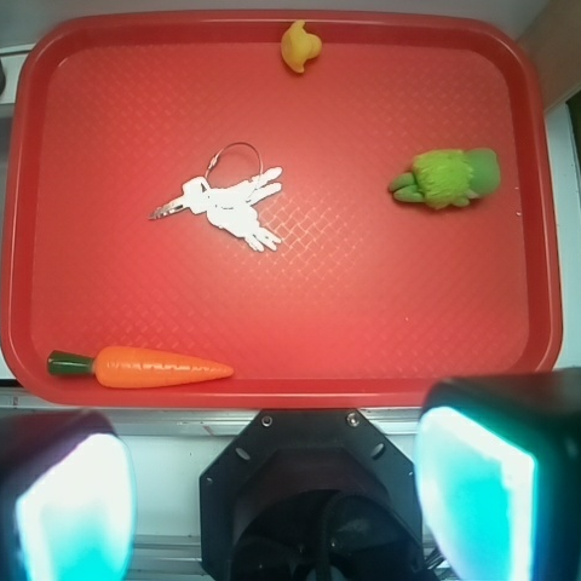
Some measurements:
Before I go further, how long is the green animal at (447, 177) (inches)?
The maximum extent of the green animal at (447, 177) is roughly 2.9 in.
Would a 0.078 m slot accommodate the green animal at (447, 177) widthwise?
yes
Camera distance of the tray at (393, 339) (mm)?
In camera coordinates, the tray at (393, 339) has a depth of 297 mm.
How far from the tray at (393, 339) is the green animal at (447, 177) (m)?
The vector from the green animal at (447, 177) to the tray at (393, 339) has a length of 0.122 m.
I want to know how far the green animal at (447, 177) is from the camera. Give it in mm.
The green animal at (447, 177) appears at a camera distance of 276 mm.
